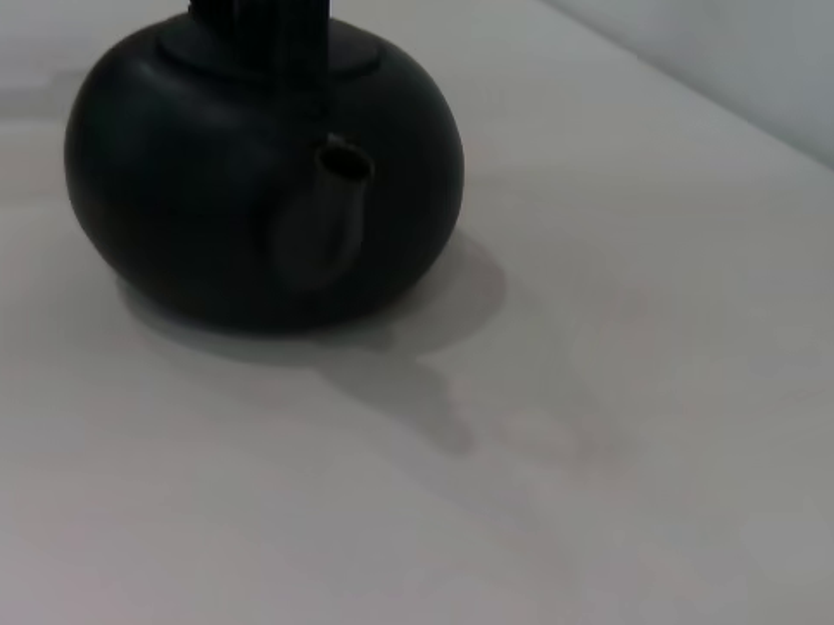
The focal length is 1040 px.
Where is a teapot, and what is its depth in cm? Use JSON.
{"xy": [259, 180], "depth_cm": 30.4}
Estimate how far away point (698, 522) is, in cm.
29.4
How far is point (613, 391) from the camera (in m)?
0.344
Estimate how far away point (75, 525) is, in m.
0.268
